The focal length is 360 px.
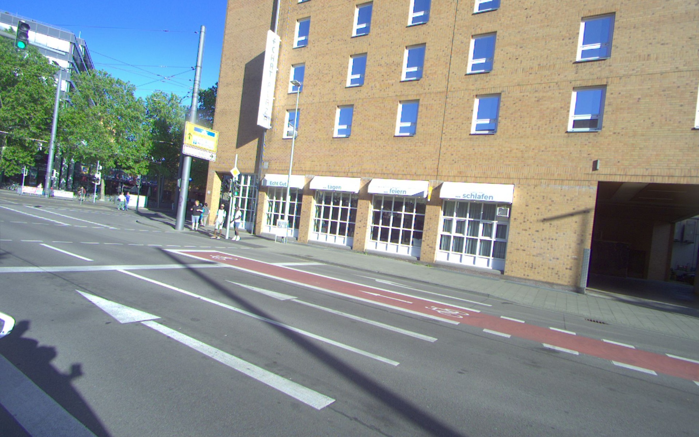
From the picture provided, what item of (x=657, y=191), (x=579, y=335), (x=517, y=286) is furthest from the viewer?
(x=657, y=191)

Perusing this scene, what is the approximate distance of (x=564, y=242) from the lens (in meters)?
14.5

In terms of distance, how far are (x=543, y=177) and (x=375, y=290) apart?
386 inches

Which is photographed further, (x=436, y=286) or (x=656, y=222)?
(x=656, y=222)

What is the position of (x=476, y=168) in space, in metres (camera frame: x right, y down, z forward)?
(5.72, -2.61, 16.43)

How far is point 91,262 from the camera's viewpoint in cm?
812

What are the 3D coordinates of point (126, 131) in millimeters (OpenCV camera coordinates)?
(-36849, -15232, 58862)

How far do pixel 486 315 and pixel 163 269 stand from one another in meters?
7.64

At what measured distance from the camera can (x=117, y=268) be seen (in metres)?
7.79

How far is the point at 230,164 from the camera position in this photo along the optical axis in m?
25.2

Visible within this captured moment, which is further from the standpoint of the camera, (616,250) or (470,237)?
(616,250)

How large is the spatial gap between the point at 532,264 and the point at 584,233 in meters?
2.22

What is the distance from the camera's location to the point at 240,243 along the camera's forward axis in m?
18.3

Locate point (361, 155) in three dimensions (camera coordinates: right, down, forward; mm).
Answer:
(553, -3813, 19605)

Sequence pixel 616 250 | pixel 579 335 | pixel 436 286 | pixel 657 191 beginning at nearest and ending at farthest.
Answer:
pixel 579 335
pixel 436 286
pixel 657 191
pixel 616 250

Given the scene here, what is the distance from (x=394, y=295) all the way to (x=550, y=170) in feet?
32.5

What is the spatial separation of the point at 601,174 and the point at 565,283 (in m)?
4.31

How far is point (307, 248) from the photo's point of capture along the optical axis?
1902cm

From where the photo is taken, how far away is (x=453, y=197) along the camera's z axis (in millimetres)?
16518

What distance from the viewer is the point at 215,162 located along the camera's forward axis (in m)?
25.9

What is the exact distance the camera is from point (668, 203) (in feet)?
58.0

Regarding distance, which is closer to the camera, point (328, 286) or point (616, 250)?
point (328, 286)

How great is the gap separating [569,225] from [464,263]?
451 cm
